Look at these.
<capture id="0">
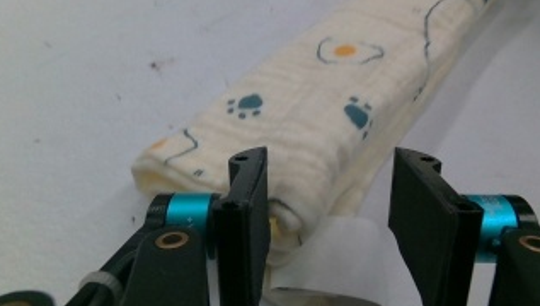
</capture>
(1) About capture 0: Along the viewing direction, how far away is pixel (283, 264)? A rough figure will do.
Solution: 108 mm.
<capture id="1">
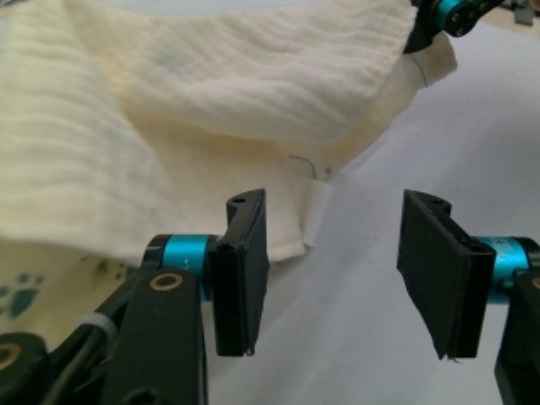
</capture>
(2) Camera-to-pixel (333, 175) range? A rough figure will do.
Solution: 216 mm.
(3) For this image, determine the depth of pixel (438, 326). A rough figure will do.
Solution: 79 mm.
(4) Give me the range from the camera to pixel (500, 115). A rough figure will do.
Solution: 260 mm.
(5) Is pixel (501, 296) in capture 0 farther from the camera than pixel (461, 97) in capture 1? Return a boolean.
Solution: False
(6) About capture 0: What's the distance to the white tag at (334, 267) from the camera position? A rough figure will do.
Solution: 128 mm.
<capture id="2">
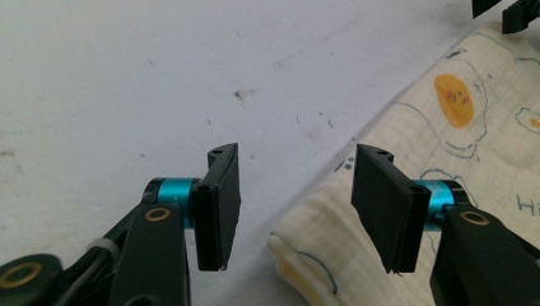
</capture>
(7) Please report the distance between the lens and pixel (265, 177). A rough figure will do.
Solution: 144 mm.
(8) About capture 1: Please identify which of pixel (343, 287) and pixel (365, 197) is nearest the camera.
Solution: Pixel (343, 287).
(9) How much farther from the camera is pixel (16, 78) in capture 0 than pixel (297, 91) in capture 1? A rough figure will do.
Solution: 32 mm.
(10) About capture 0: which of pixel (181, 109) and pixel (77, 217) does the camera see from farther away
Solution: Pixel (181, 109).
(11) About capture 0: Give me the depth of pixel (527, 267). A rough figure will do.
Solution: 57 mm.
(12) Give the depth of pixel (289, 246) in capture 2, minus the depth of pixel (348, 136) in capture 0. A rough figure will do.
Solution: -36 mm.
